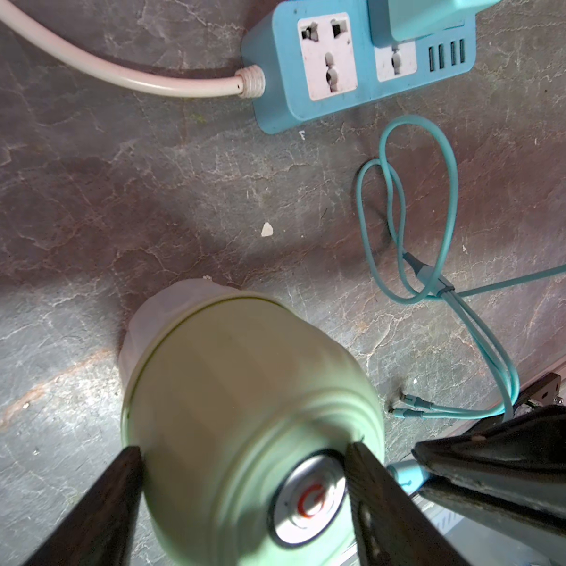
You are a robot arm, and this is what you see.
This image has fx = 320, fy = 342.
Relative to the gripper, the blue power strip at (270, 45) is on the right.
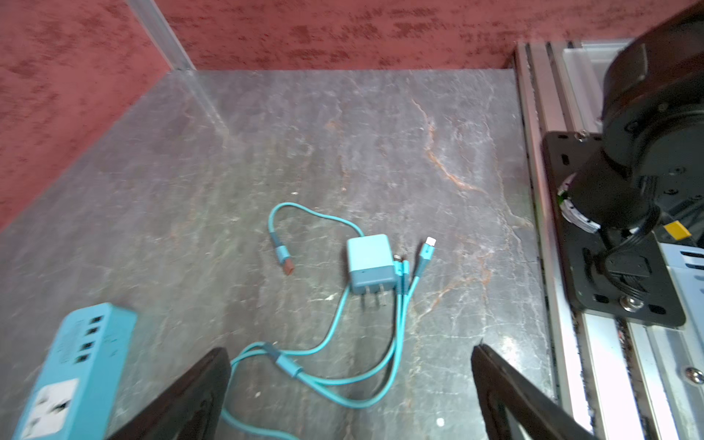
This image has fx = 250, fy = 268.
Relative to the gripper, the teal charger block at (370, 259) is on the right.
